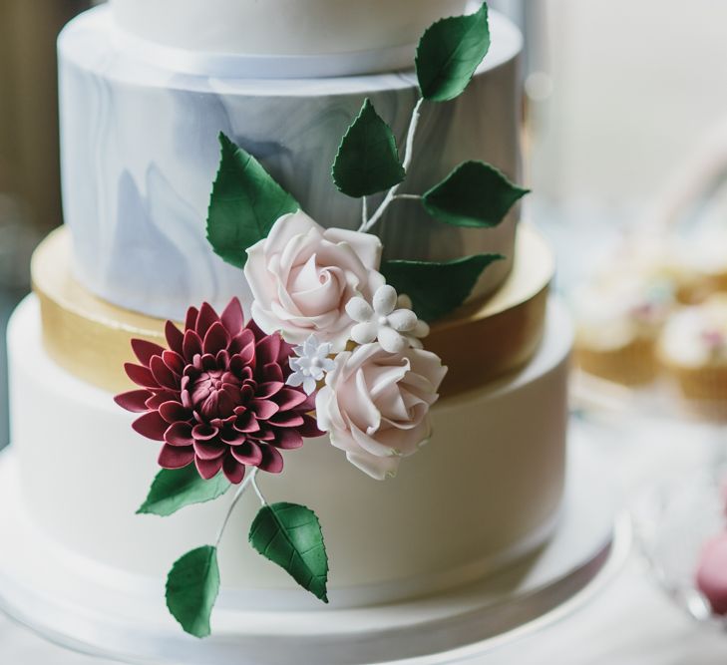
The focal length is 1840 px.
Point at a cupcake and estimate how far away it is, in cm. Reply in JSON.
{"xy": [621, 327], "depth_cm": 123.9}
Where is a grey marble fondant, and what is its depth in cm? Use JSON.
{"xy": [282, 128], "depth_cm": 75.3}
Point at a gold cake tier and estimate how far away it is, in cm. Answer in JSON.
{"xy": [450, 337], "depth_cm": 79.4}
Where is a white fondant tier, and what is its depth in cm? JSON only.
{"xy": [356, 511], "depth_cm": 79.2}
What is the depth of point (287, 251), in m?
0.73
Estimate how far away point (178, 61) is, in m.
0.78
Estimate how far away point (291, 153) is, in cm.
75.6
